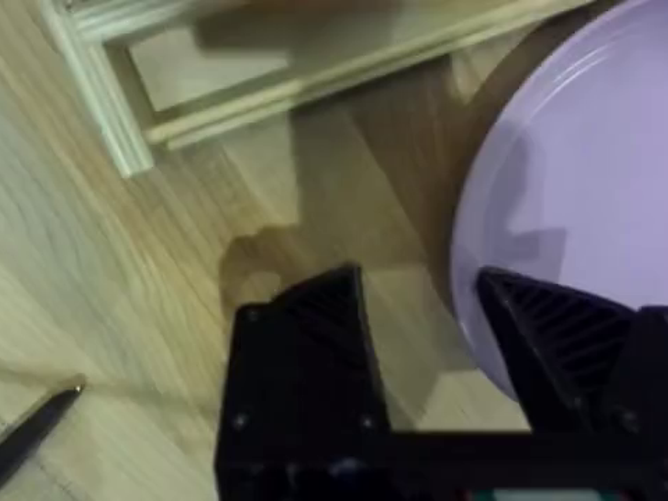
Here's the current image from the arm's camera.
Estimate how far point (x=199, y=369) lies from the plate seen at (x=615, y=181) in the physical scene. Reply in plain English.
Answer:
My estimate is 7 inches.
Give me the range from the camera to the plate seen at (x=615, y=181). Reply in plain English.
Answer:
It's about 8 inches away.
Is the gap between the camera and point (x=199, y=369) smaller than 10 inches? Return a boolean.
Answer:
True
How far off is point (x=191, y=451) from whoever took this picture? Reply in plain English.
Answer:
I'd estimate 9 inches.
How far away does point (x=432, y=258) sit from the point where this was shot? Reply in plain English.
Answer:
I'd estimate 8 inches.
How far is point (x=272, y=163) from where the picture was taken? Reply in plain English.
Answer:
It's 7 inches away.
In this picture, how far from the camera is point (x=0, y=368)? Reply in plain English.
Answer:
7 inches from the camera.
